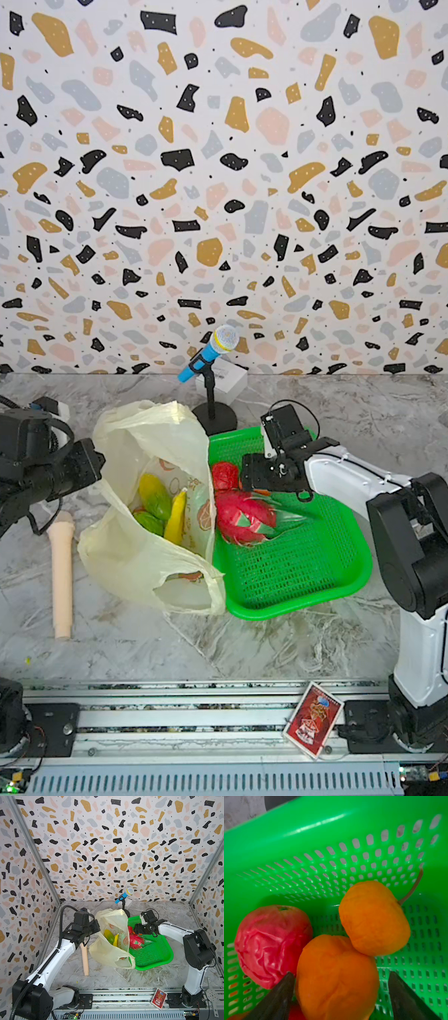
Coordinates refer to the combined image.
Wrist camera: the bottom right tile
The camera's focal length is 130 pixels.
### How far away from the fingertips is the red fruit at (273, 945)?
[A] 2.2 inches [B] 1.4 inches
A

